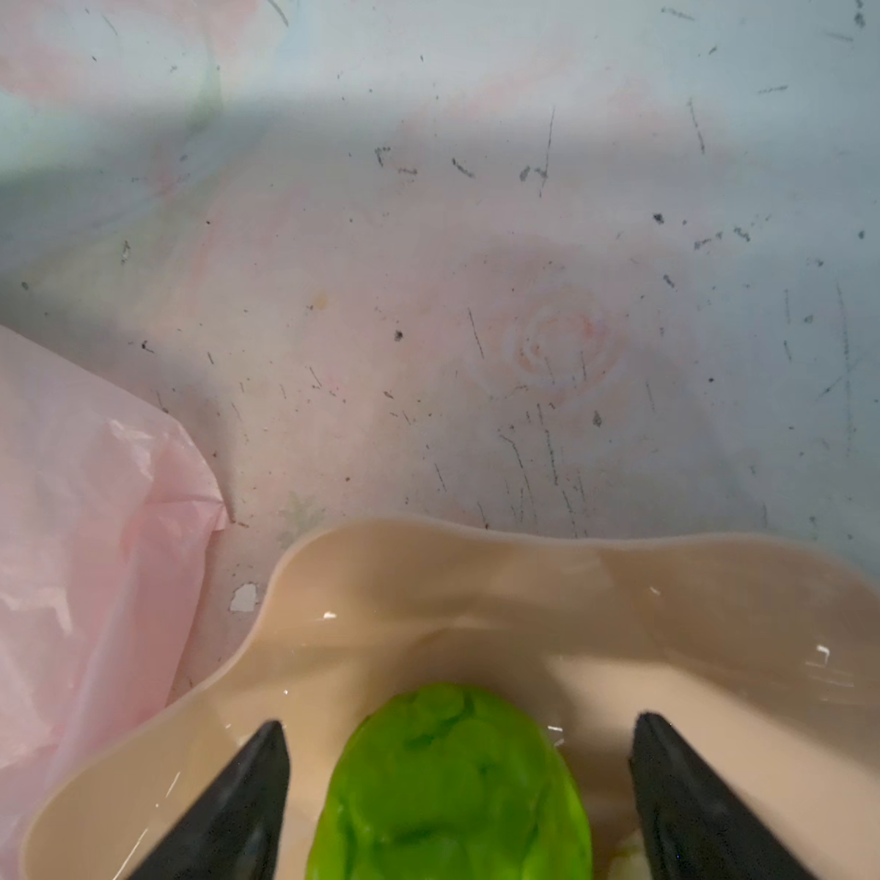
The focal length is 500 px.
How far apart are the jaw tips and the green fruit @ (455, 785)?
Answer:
2.0cm.
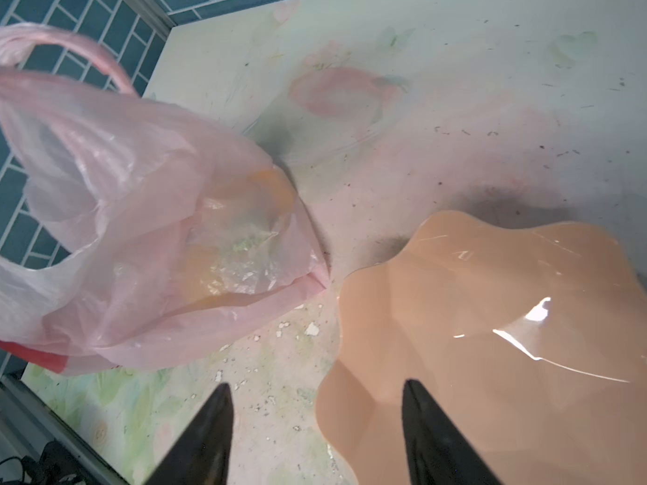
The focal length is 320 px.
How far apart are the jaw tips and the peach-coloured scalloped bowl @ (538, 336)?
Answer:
24.5cm.
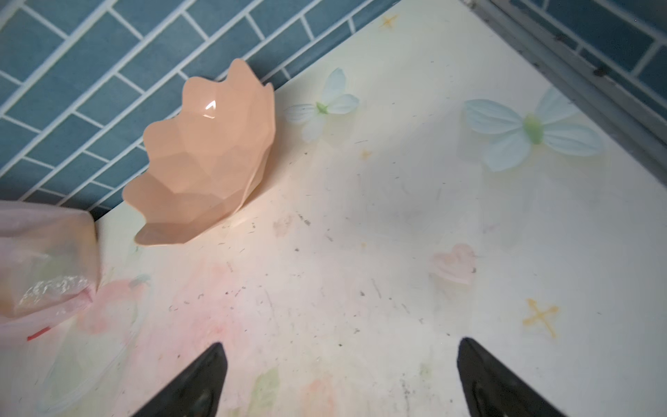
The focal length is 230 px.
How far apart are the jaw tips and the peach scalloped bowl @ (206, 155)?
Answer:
40.4cm.
